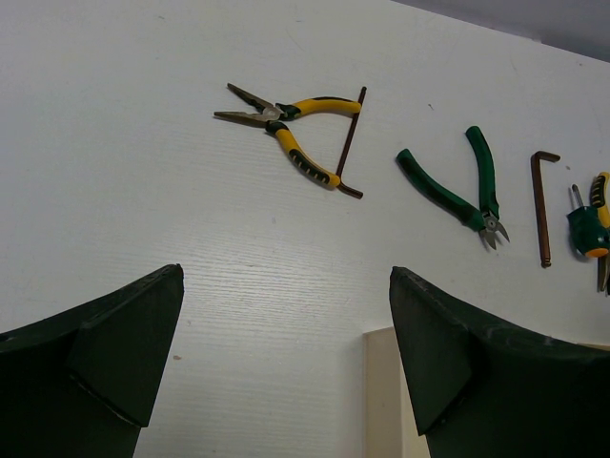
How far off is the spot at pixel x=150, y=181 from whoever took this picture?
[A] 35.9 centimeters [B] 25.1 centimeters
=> A
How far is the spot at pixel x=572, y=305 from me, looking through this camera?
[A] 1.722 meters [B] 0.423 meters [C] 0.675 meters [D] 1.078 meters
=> B
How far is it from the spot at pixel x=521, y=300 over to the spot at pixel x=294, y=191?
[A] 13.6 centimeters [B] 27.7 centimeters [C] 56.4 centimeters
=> B
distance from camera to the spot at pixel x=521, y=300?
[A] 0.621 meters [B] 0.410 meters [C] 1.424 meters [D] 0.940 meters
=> B
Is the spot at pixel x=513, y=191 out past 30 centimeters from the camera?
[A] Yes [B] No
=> A
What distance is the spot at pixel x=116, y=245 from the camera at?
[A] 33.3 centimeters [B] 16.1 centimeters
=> A
